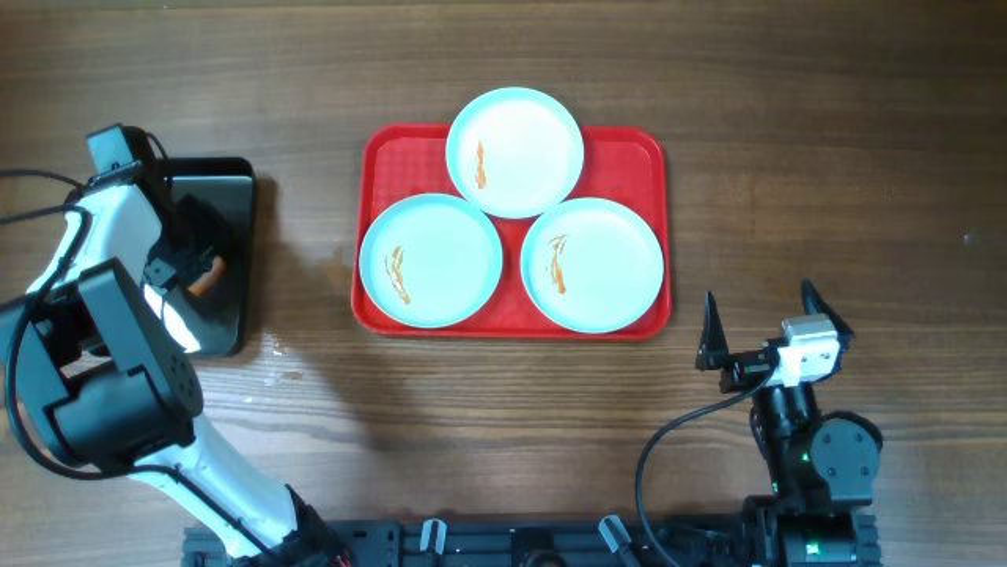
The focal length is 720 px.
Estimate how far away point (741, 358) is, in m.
0.686
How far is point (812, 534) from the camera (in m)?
0.634
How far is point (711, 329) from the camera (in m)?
0.706
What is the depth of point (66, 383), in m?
0.494
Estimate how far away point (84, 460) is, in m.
0.499
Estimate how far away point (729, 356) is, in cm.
68.7
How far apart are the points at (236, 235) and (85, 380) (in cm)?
40.0
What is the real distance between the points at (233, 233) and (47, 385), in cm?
41.4
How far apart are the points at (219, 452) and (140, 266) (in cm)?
16.6
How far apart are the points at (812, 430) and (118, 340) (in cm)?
53.6
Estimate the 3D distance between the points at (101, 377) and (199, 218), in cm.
39.2
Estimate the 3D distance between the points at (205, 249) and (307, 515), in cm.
34.0
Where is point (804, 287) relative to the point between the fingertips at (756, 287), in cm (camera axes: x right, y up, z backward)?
4.8, 0.0, 0.7
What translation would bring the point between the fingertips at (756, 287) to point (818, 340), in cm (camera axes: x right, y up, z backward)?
5.7, -5.4, 1.9
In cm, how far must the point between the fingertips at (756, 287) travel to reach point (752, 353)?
8.8
